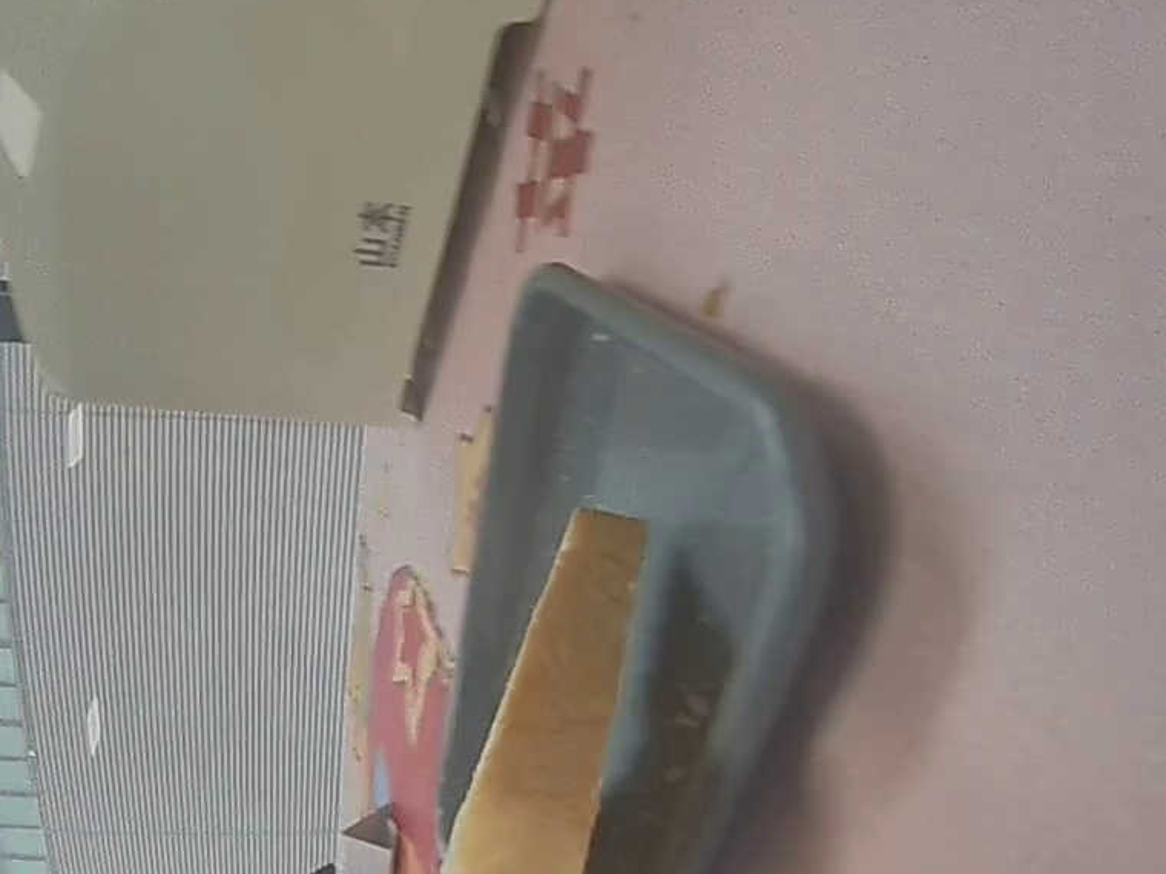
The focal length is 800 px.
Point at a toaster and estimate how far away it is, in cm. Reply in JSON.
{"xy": [237, 106], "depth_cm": 20.2}
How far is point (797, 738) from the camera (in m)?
0.092
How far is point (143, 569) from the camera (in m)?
1.280
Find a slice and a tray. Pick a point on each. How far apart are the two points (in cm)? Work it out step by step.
Slice: at (543, 749), depth ≈ 8.3 cm
Tray: at (740, 503), depth ≈ 10.2 cm
Gap across the image ≈ 3.8 cm
Depth gap = 10.2 - 8.3 = 1.9 cm
Distance = sqrt(gap across the image^2 + depth gap^2) = sqrt(3.8^2 + 1.9^2) = 4.2 cm
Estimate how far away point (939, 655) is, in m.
0.072
